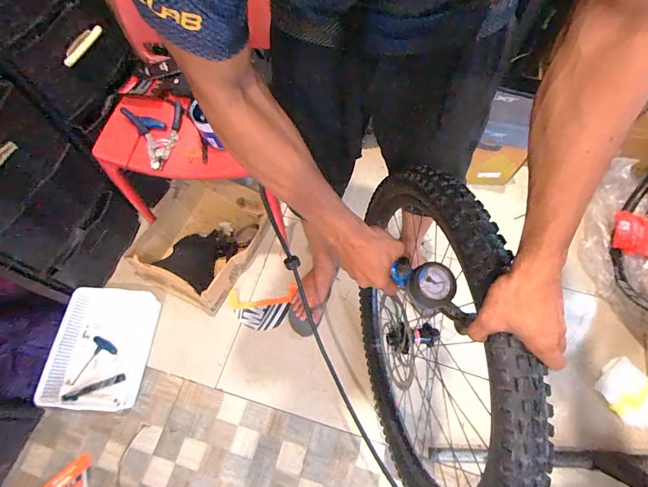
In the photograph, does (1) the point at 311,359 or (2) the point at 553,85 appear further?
(1) the point at 311,359

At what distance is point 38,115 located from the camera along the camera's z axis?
79.8cm

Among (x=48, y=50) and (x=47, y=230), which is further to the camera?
(x=47, y=230)

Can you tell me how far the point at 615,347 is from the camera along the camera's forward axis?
104.6 cm

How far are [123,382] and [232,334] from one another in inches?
12.80

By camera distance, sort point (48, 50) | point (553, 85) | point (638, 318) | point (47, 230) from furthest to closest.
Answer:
1. point (638, 318)
2. point (47, 230)
3. point (48, 50)
4. point (553, 85)

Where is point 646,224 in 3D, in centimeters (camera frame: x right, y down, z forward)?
(109.0, -6.4, 118.9)

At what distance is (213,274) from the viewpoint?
1143 mm

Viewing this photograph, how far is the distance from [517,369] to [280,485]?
0.784 metres

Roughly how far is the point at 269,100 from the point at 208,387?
0.897 meters

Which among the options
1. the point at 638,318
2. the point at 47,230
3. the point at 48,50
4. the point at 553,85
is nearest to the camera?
the point at 553,85

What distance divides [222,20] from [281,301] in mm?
931

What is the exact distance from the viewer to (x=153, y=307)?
1097 millimetres

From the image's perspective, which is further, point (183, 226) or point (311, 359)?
point (183, 226)

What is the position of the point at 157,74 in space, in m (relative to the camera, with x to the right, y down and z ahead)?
(-0.442, -0.450, 0.936)

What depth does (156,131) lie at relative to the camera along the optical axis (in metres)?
0.846

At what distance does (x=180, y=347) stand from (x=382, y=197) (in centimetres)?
76.7

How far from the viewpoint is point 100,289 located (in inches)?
42.28

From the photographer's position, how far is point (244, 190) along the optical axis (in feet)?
3.854

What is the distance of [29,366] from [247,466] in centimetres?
64.6

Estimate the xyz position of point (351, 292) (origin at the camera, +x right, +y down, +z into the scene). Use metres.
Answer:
(0.090, 0.161, 1.148)

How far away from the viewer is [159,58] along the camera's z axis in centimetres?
98.0

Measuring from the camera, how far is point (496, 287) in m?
0.397
